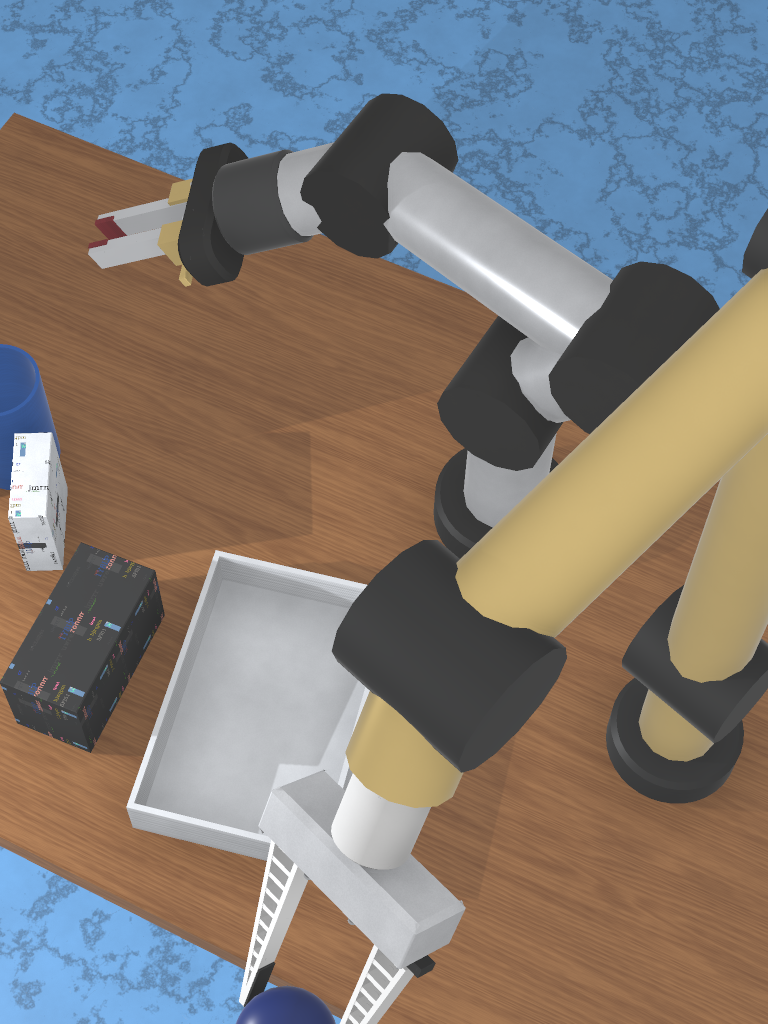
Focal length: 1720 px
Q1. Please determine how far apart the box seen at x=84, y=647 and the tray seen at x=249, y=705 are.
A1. Straight line: 0.14 m.

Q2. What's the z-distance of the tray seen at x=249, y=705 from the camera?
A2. That's 1.29 m.

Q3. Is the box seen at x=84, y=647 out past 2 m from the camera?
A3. No

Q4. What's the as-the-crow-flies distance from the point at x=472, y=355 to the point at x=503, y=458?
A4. The distance is about 0.08 m.

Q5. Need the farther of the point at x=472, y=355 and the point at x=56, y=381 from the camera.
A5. It would be the point at x=56, y=381.

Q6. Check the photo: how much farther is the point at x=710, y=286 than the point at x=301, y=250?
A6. About 0.82 m.

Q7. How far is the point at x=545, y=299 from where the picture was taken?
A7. Looks like 1.14 m.

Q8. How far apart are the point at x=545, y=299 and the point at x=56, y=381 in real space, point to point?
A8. I'd say 0.49 m.

